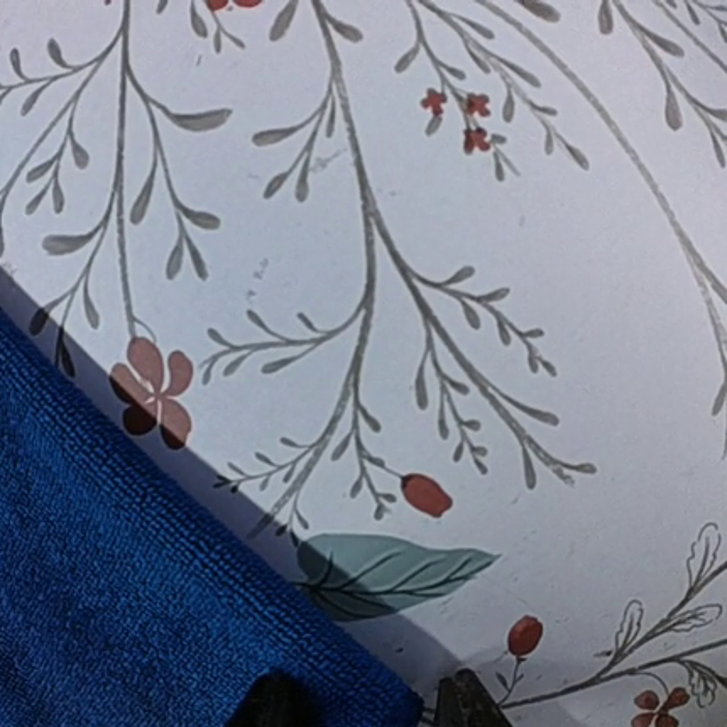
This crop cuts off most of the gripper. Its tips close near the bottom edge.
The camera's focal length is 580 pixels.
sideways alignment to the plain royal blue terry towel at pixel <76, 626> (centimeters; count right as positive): -5.9
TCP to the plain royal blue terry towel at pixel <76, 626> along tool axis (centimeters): 1.2
